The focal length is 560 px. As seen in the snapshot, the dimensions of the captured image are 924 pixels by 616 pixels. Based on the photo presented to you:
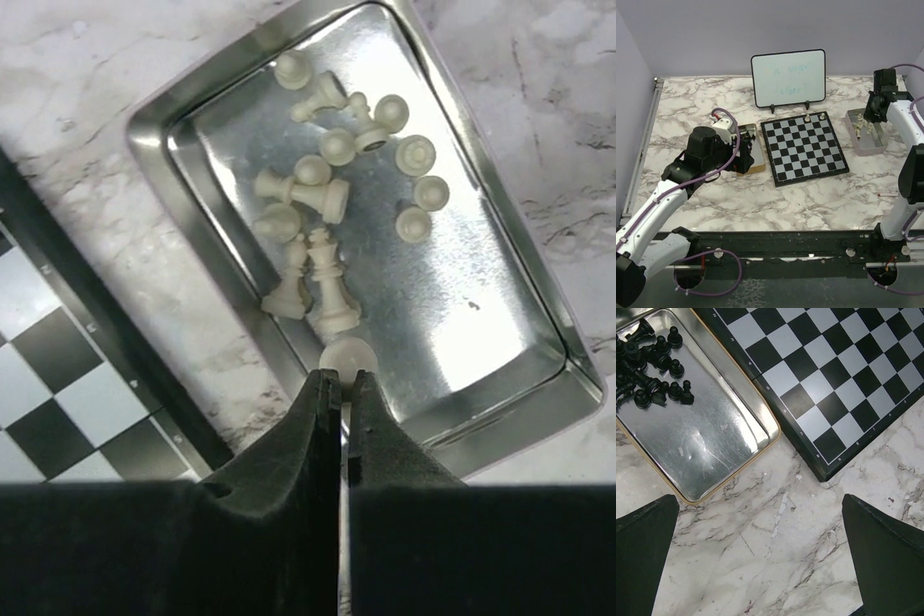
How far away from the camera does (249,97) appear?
9.74 inches

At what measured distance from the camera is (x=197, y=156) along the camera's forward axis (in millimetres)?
256

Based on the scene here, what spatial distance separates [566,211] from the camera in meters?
0.243

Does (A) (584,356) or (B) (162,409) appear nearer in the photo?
(A) (584,356)

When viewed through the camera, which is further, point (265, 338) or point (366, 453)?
point (265, 338)

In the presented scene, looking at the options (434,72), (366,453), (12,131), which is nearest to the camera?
(366,453)

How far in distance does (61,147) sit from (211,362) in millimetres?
118

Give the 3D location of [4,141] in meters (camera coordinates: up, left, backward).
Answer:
(0.075, 0.136, -0.265)

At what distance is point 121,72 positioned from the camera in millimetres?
252

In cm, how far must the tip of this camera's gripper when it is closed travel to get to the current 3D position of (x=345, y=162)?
12.6

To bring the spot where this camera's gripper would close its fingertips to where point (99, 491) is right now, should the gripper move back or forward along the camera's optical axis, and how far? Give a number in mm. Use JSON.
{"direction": "back", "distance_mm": 113}

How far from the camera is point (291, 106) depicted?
0.246 metres

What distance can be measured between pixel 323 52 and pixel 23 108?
13.5 cm

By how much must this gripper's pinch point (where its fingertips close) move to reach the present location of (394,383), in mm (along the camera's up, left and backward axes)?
(-17, -31, -121)

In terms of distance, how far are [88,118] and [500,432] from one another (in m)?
0.239

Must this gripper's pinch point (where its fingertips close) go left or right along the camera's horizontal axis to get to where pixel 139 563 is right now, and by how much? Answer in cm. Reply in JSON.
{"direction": "left", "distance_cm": 2.1}

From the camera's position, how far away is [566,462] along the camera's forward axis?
10.69 inches

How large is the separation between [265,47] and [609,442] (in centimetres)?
24.9

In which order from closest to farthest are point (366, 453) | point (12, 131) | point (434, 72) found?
point (366, 453) → point (434, 72) → point (12, 131)

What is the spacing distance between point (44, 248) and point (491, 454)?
22.6 cm

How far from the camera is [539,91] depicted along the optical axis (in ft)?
0.765

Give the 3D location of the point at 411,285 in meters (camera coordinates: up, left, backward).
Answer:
(0.010, -0.049, -0.258)

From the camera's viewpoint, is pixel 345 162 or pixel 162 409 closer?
pixel 345 162

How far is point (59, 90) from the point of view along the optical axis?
25.7 cm

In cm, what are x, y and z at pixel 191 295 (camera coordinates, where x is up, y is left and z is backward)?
(0.6, 5.4, -27.3)

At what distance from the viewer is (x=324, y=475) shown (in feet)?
0.262

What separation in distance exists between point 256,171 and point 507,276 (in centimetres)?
12.5
